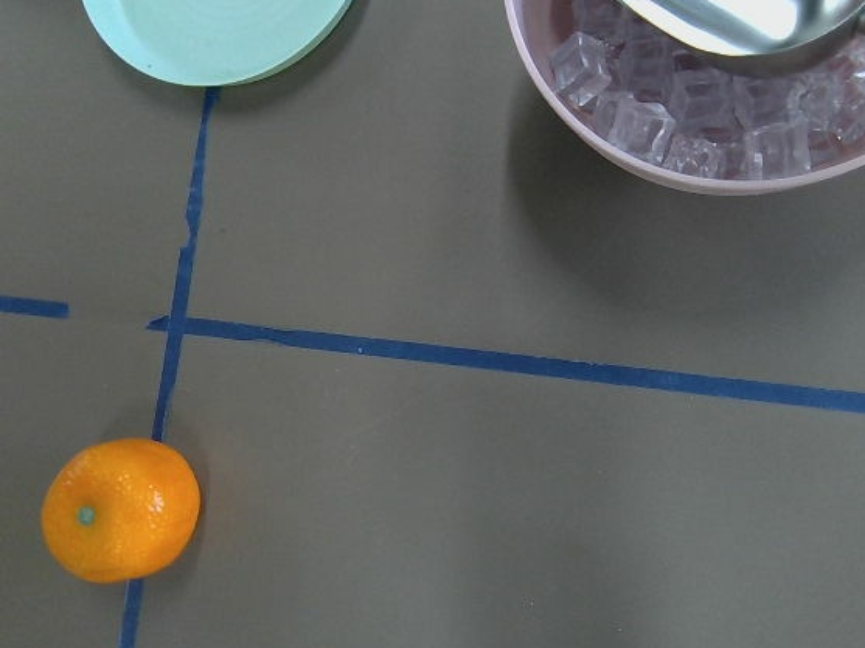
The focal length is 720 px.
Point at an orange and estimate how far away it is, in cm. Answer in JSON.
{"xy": [121, 507], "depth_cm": 35.8}
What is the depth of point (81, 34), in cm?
44.6
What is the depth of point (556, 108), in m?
0.297
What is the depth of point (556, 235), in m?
0.387
